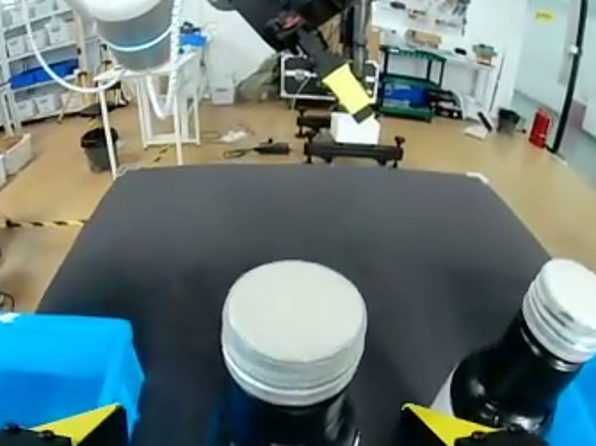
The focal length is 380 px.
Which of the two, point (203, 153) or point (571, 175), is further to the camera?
point (571, 175)

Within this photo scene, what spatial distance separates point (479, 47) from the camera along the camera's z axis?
3.90 m

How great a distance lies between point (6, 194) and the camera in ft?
6.98

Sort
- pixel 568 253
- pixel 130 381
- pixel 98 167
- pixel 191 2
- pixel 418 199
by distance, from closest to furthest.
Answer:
pixel 130 381 < pixel 418 199 < pixel 568 253 < pixel 98 167 < pixel 191 2

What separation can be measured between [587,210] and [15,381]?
345.8cm

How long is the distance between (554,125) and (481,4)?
1.67m

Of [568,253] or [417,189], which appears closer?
[417,189]

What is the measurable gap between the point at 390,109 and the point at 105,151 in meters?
2.73

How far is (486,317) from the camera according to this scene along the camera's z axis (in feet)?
1.22

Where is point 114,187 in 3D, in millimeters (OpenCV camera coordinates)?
(-297, -67, 566)

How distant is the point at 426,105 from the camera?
3.86m

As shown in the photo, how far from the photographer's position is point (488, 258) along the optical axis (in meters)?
0.46

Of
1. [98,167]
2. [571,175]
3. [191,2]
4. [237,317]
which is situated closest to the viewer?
[237,317]

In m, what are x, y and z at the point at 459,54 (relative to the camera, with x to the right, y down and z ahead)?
(1.931, -2.095, 3.920)

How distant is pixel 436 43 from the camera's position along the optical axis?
384.3cm

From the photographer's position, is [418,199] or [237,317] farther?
[418,199]

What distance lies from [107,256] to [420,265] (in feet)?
1.25

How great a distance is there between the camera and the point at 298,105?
11.726 feet

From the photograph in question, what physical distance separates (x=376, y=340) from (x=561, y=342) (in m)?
0.24

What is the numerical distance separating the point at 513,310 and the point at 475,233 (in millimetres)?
158

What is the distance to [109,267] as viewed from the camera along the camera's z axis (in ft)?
1.30

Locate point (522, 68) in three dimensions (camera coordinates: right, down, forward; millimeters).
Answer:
(2857, -2102, 3938)

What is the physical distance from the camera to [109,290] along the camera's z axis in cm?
36.6
